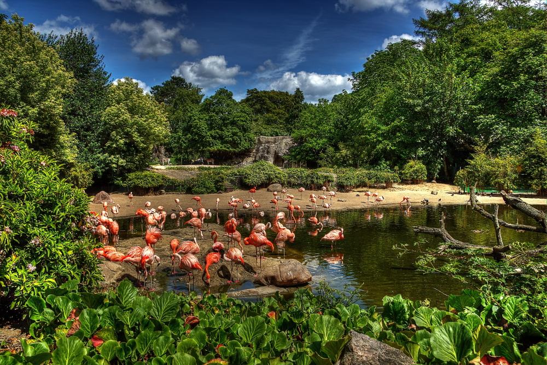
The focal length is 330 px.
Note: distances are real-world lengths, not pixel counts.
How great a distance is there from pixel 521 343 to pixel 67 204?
4426mm

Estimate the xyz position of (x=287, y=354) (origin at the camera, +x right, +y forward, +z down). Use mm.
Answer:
(94, 2135, 1108)

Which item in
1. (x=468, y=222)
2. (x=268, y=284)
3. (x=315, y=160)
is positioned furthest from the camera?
(x=315, y=160)

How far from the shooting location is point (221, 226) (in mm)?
12516

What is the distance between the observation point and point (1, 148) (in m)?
4.06

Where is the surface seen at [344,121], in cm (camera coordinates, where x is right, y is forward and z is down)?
(728, 3400, -624)

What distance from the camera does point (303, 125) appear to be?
1500 inches

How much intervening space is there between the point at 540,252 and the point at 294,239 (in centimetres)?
655

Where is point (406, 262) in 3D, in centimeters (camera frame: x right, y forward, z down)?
(313, 780, 190)

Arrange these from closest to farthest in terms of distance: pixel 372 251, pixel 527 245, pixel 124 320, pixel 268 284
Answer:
pixel 124 320
pixel 527 245
pixel 268 284
pixel 372 251

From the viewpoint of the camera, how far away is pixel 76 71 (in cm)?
2328

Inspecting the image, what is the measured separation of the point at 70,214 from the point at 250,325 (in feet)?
9.58

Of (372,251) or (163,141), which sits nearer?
(372,251)

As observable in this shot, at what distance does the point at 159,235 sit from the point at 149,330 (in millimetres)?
5949

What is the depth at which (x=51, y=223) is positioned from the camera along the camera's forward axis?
12.4 feet

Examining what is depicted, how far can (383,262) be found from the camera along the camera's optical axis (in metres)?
7.87

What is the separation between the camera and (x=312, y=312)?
117 inches

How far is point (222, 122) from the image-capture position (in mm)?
40031

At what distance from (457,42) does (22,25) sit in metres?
33.5

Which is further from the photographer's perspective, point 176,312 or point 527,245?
point 527,245

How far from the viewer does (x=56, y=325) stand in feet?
8.49

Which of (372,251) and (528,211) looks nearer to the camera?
(528,211)

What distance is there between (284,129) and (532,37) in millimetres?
32950
